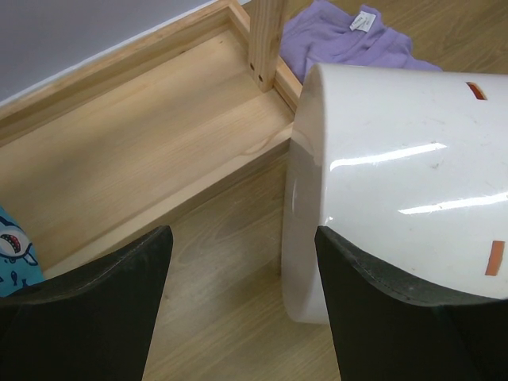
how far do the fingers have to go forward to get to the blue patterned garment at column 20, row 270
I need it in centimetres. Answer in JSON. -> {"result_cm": 6.1}
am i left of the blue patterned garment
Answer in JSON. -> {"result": false}
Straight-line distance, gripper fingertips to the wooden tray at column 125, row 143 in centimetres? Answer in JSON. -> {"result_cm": 35.6}
